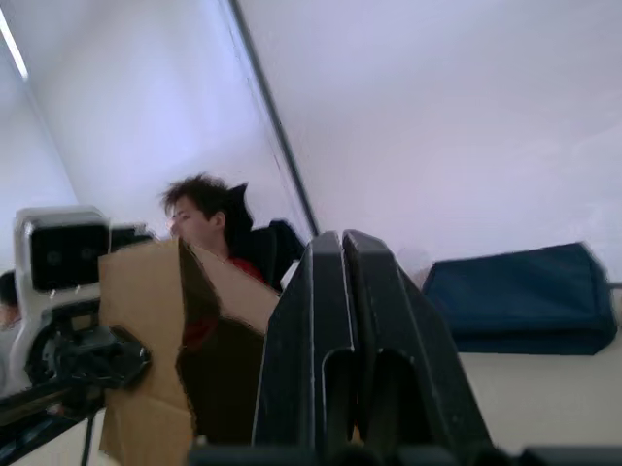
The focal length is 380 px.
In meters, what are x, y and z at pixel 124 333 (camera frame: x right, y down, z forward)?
(-0.085, 0.047, 0.173)

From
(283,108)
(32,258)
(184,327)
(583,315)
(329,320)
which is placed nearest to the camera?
(329,320)

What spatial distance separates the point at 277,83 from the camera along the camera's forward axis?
1013 millimetres

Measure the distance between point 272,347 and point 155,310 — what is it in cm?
11.0

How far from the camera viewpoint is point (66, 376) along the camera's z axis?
0.186 m

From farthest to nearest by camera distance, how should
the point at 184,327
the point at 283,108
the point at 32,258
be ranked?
1. the point at 283,108
2. the point at 32,258
3. the point at 184,327

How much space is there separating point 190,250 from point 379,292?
105mm

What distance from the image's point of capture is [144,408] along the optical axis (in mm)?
158

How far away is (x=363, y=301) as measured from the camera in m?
0.067

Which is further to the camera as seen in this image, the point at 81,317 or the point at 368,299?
the point at 81,317

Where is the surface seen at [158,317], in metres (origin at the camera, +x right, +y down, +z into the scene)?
(-0.062, 0.036, 0.154)

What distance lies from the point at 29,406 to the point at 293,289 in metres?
0.176

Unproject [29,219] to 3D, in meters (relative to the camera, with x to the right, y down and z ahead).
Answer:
(-0.155, -0.006, 0.206)

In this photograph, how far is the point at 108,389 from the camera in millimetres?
180

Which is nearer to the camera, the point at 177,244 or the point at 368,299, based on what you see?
the point at 368,299

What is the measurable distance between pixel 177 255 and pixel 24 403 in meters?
0.111

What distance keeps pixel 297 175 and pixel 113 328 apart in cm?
93.8

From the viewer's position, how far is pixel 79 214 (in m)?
0.221

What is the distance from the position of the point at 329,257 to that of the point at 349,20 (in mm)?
892

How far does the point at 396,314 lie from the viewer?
64 mm

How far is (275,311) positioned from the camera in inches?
2.79

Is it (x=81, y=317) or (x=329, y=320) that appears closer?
(x=329, y=320)

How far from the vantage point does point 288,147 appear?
1.060 metres
